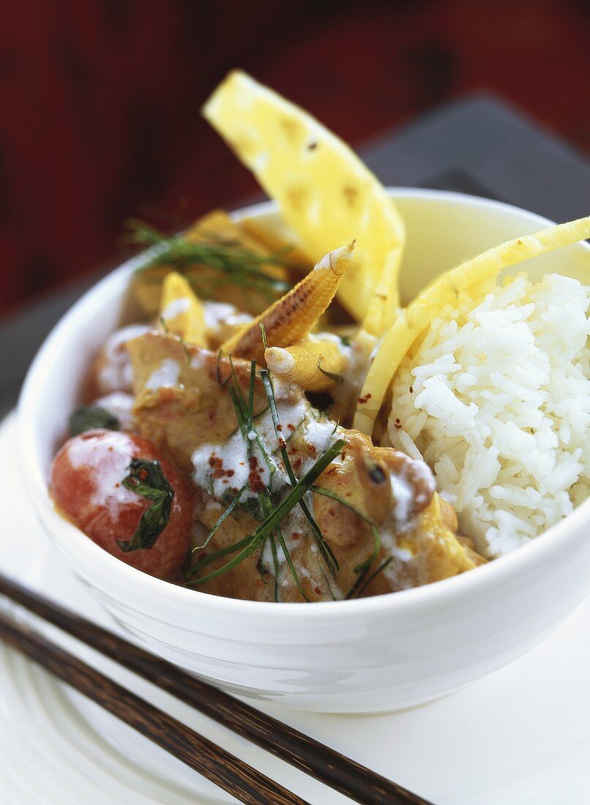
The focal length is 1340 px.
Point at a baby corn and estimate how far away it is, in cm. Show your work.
Location: (293, 308)
Endpoints: (237, 356), (353, 252)
Apparent size = √((353 - 237)² + (356 - 252)²) = 156 px
Real size ≈ 3.3 cm
Distance from the camera = focal length · real size / apparent size = 1340 · 3.3 / 156 = 28.3 cm
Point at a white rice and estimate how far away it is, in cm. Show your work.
Location: (503, 409)
Endpoints: (492, 556), (518, 276)
Apparent size = √((518 - 492)² + (556 - 276)²) = 281 px
Real size ≈ 5.8 cm
Distance from the camera = focal length · real size / apparent size = 1340 · 5.8 / 281 = 27.7 cm
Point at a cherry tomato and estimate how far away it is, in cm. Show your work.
Location: (116, 502)
Endpoints: (65, 443), (183, 560)
Apparent size = √((183 - 65)² + (560 - 443)²) = 166 px
Real size ≈ 3.6 cm
Distance from the camera = focal length · real size / apparent size = 1340 · 3.6 / 166 = 29.1 cm
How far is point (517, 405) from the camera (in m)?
0.27
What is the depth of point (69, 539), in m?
0.28
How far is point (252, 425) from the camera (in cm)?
28.4
